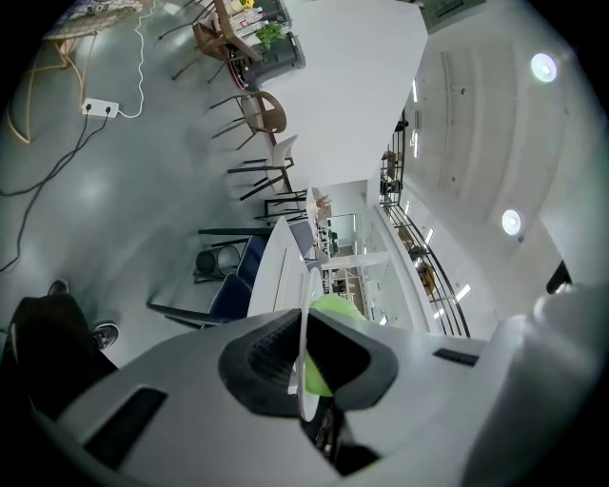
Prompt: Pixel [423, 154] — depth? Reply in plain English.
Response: Roughly 3.78 m from the viewpoint.

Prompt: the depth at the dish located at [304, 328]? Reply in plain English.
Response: The depth is 0.09 m.

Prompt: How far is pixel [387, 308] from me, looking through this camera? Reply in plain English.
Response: Close to 3.54 m.

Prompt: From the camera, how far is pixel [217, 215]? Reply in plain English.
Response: Roughly 1.16 m.

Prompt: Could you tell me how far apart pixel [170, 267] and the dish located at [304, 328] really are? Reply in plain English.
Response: Roughly 1.03 m.

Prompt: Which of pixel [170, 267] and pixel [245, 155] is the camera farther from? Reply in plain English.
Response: Farther: pixel [245, 155]

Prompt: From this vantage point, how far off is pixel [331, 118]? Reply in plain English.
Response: 2.01 m from the camera.

